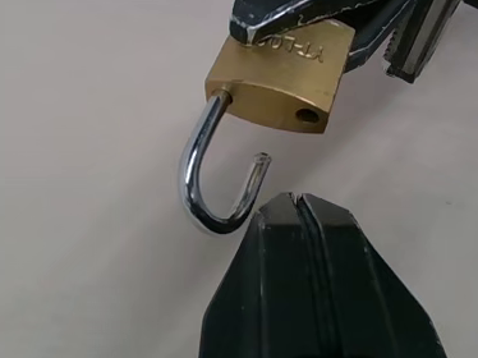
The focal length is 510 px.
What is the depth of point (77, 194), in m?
0.211
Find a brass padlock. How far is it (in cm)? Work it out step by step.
Location: (275, 86)
Opposite edges: (221, 49), (337, 85)
Size in the image = √((337 - 221)² + (85 - 49)²) = 121 px
Physical size ≈ 2.3 cm
Distance = focal length × physical size / size in the image = 510 × 2.3 / 121 = 9.7 cm
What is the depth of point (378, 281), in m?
0.068
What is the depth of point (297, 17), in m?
0.093
